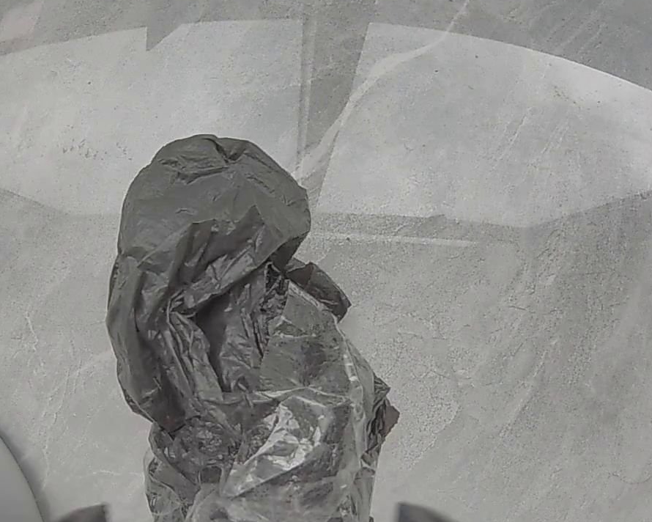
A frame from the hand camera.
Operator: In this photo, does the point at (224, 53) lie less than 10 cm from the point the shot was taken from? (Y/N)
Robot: N.
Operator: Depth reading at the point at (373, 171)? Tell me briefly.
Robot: The range from the camera to the point at (373, 171) is 17.2 cm.
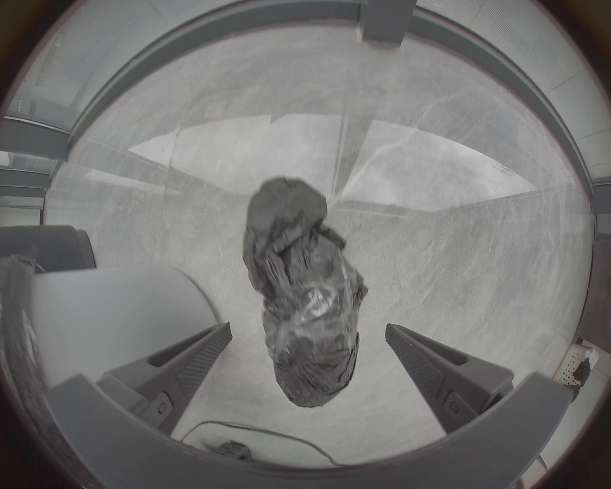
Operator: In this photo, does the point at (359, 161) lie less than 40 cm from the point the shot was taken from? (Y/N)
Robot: Y.
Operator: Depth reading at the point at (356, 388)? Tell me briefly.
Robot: The range from the camera to the point at (356, 388) is 17.2 cm.
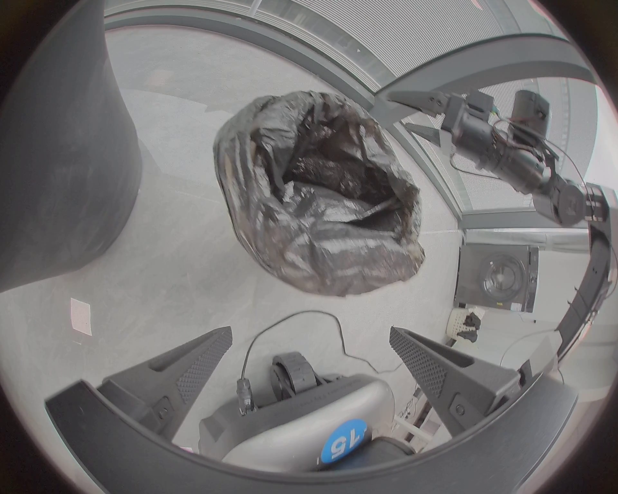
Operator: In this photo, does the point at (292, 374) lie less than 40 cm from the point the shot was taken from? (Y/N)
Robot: Y.
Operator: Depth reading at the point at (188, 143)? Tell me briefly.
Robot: The range from the camera to the point at (188, 143) is 26.1 cm.
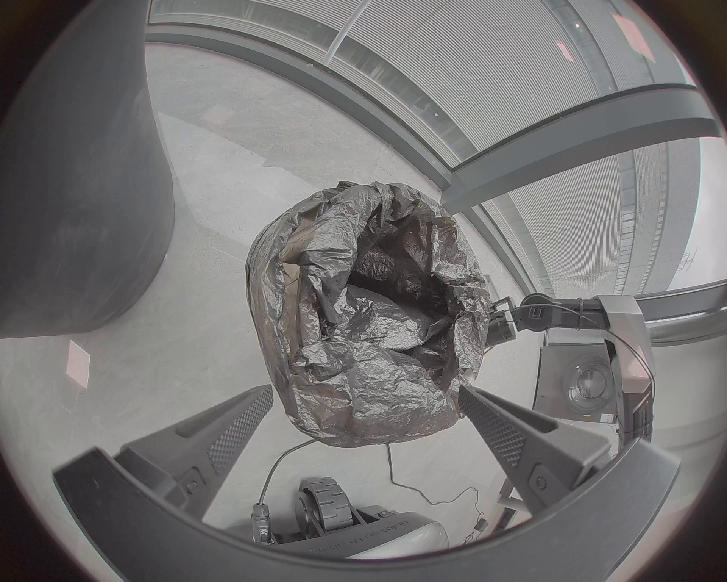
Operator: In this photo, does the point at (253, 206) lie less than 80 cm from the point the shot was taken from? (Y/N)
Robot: Y.
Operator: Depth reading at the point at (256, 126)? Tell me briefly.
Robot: The range from the camera to the point at (256, 126) is 30.8 cm.
